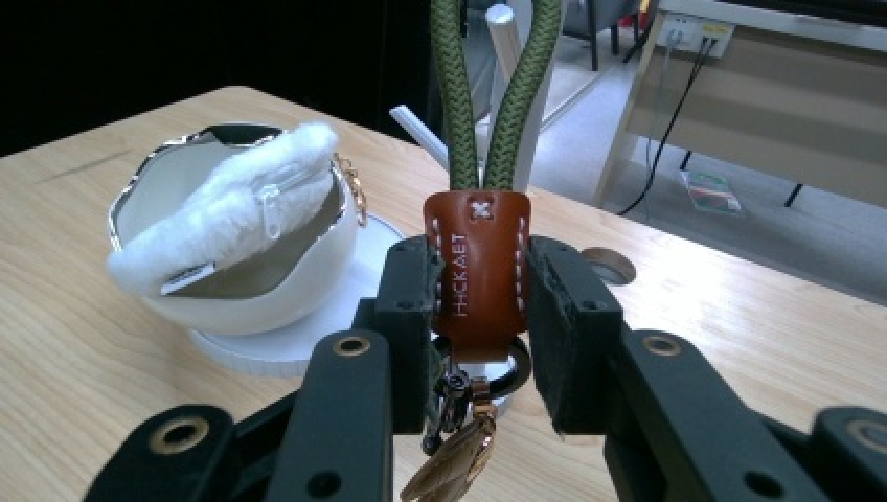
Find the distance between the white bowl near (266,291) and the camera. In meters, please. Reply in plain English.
The distance from the camera to the white bowl near (266,291) is 0.235 meters.

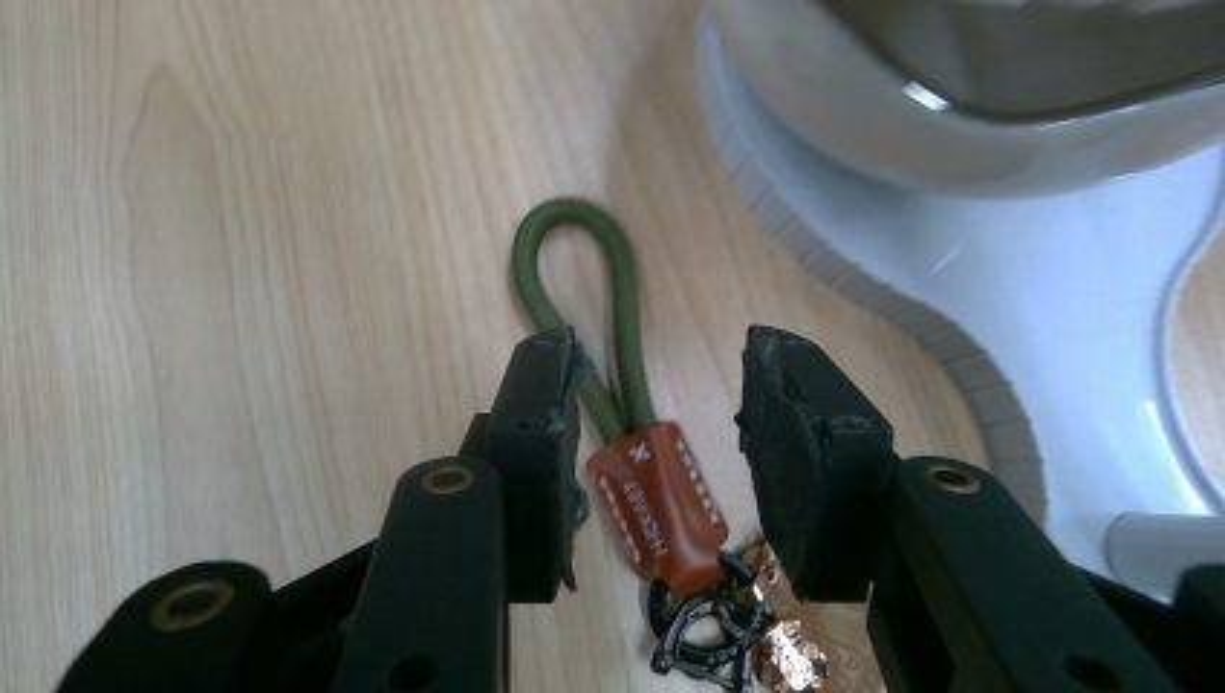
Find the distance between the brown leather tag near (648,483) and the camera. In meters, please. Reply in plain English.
The distance from the camera to the brown leather tag near (648,483) is 0.146 meters.

